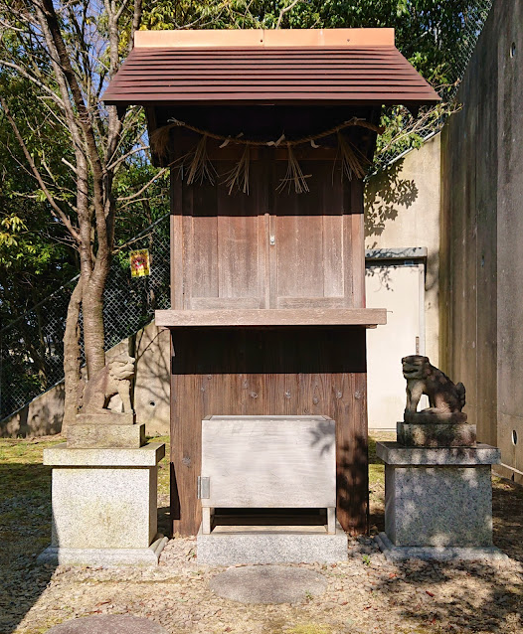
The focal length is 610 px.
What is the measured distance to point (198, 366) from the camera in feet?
18.7

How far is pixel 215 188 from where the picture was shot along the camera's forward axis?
18.5 feet

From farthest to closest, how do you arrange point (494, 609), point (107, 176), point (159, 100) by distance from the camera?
1. point (107, 176)
2. point (159, 100)
3. point (494, 609)

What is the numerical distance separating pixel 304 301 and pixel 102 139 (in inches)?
243

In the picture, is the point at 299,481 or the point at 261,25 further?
the point at 261,25

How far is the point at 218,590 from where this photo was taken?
434 cm

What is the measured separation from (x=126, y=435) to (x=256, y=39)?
387 centimetres

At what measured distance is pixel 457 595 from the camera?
4.20 meters

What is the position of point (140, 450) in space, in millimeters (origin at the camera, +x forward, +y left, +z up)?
(4902, 965, -1069)

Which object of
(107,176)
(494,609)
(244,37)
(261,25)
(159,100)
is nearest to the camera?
(494,609)

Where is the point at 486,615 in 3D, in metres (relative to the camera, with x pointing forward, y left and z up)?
(3.90, -1.43, -1.90)

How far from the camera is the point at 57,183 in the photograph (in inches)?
448

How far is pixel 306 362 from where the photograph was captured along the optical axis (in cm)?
572

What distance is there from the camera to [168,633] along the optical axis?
12.0 ft

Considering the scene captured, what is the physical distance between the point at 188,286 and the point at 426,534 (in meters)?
2.90

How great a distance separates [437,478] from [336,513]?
1.13 metres

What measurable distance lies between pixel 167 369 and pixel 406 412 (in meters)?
6.56

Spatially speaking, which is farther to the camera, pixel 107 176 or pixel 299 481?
pixel 107 176

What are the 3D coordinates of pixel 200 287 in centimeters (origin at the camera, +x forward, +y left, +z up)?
(555, 55, 27)

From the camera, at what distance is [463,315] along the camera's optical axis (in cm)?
981

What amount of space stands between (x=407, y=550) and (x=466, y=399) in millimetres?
5396

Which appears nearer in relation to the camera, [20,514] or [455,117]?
[20,514]

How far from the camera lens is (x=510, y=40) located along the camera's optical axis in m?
7.80
